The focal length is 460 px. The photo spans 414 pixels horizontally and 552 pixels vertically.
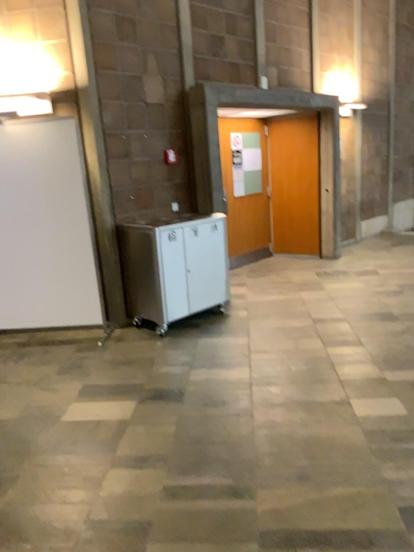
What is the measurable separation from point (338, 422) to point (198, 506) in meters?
1.00

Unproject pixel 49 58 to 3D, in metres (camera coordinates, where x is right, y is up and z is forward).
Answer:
(-1.36, 1.85, 3.92)

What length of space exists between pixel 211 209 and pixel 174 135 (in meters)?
0.85

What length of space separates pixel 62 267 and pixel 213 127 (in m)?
2.10

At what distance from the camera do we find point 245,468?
2.31m

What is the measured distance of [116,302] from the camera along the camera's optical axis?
450cm

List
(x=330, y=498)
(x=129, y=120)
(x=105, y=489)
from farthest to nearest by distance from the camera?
(x=129, y=120) → (x=105, y=489) → (x=330, y=498)

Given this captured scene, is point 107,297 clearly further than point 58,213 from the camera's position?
Yes

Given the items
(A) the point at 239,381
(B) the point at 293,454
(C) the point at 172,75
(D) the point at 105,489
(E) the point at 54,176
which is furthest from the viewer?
(C) the point at 172,75

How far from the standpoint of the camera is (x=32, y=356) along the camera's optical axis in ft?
12.9

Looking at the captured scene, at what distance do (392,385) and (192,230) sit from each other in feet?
7.04

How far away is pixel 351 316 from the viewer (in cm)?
431

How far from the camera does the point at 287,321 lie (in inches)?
171

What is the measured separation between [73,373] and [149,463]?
139cm

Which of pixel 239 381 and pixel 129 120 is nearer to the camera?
pixel 239 381

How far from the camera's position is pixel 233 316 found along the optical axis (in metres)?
4.56

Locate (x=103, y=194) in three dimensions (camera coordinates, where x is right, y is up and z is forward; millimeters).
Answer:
(-953, 734, 4176)

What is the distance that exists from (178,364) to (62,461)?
128 cm

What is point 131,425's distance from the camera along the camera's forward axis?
277 cm

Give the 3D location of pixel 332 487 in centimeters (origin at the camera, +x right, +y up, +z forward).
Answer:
(58, -99, 213)

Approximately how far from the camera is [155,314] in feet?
13.6

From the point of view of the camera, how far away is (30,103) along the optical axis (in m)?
3.83

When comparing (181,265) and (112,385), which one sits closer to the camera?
(112,385)
